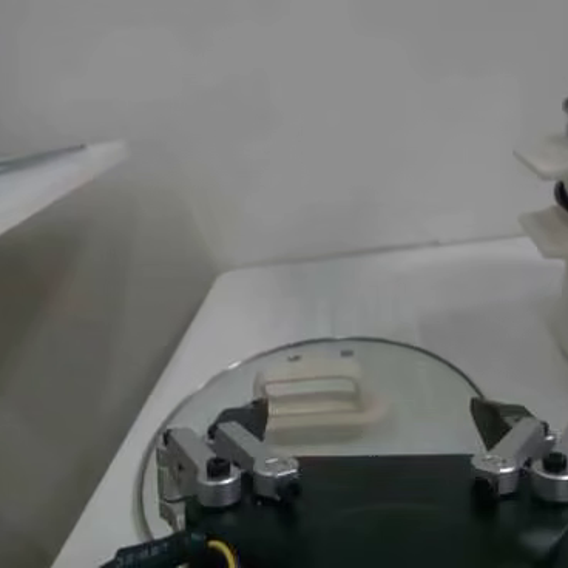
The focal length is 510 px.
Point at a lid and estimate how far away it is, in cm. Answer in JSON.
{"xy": [368, 397], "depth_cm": 39.4}
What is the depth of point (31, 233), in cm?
72.6
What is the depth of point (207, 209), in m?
0.71
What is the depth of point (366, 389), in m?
0.39
